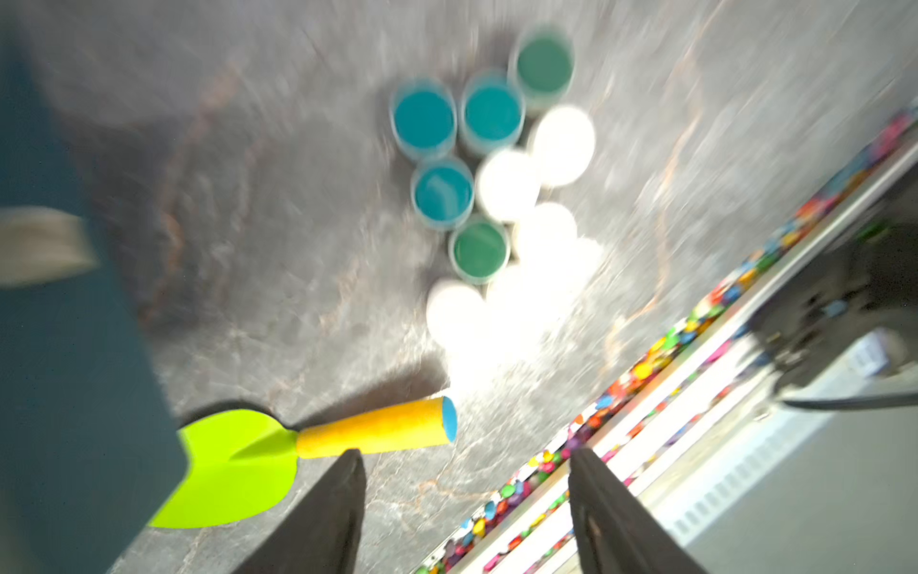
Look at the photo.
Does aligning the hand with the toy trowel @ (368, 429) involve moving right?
Nope
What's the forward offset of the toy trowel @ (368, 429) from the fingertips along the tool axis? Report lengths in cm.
7.3 cm
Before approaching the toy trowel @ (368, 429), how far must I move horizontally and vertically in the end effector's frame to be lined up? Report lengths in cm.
5.6 cm to the left and 7.3 cm down
